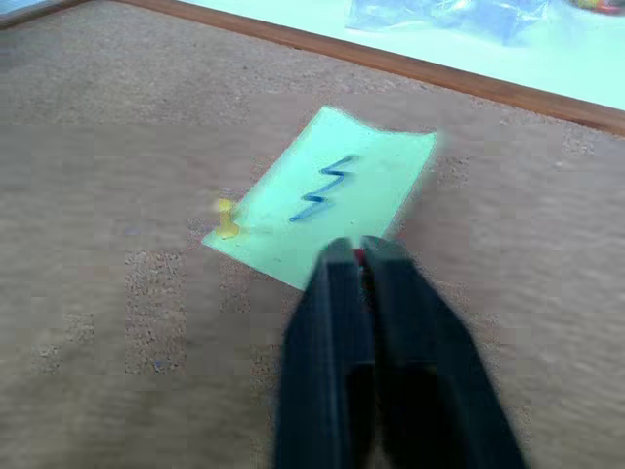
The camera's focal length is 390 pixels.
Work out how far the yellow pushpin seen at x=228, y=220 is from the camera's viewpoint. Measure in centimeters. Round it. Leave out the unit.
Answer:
13
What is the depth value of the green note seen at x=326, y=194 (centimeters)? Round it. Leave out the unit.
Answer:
15
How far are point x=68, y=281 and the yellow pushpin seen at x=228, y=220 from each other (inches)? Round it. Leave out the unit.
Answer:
2
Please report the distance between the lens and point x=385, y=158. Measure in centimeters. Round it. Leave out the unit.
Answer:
16
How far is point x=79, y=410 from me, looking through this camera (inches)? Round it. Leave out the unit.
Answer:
4
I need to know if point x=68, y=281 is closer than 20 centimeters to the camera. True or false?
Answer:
true
